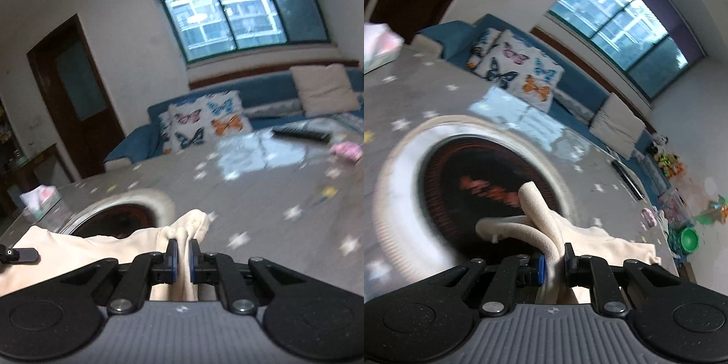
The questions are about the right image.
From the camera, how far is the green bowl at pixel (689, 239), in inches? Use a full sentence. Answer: The distance from the camera to the green bowl at pixel (689, 239) is 63.6 in.
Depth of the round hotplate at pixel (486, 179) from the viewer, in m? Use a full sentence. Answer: The range from the camera to the round hotplate at pixel (486, 179) is 0.296 m.
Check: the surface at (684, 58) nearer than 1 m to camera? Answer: No
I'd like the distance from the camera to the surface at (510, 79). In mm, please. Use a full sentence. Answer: The surface at (510, 79) is at a depth of 1286 mm.
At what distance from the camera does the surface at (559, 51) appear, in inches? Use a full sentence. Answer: The surface at (559, 51) lies at roughly 71.0 in from the camera.
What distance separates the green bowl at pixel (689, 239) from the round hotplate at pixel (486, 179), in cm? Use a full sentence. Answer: Measured in 3D, the distance from the green bowl at pixel (689, 239) to the round hotplate at pixel (486, 179) is 206.1 cm.
